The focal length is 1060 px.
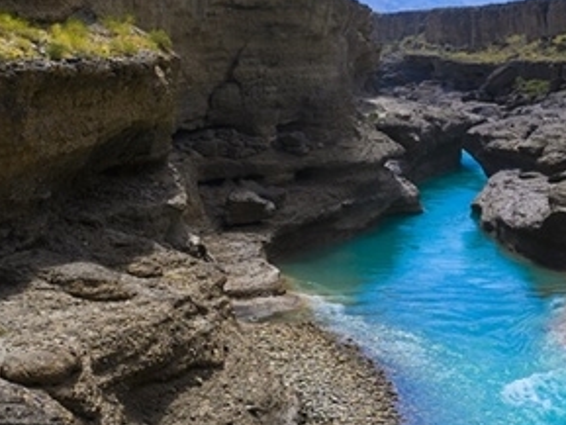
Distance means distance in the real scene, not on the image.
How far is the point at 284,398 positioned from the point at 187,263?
12.7ft

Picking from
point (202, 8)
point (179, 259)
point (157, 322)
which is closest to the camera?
point (157, 322)

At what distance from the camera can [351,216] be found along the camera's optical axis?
55.3 meters

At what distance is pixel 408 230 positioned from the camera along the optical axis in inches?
2267

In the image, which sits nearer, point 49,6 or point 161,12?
point 49,6

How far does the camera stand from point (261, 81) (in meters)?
55.1

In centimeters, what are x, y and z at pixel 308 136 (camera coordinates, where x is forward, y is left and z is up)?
(5690, -137, 407)

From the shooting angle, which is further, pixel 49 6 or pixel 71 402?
pixel 49 6

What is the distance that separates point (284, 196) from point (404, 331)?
15.9m

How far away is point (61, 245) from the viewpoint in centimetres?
2403

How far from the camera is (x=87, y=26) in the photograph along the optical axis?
27984 millimetres

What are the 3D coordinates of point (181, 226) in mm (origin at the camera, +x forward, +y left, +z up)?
(28136, 2569, -323)

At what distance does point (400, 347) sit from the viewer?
35633 millimetres

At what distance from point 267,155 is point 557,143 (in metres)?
20.1

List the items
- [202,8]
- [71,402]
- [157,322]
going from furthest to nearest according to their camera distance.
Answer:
[202,8] > [157,322] > [71,402]

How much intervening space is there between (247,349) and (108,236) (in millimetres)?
4143

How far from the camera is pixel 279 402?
2323 centimetres

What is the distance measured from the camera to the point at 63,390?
17756 mm

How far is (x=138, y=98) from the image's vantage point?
26.5 metres

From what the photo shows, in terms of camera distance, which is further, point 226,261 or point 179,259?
point 226,261

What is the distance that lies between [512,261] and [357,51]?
33135mm

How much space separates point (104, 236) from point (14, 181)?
2.71 metres

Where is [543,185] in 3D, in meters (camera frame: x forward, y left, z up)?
(58.23, -14.48, 1.47)
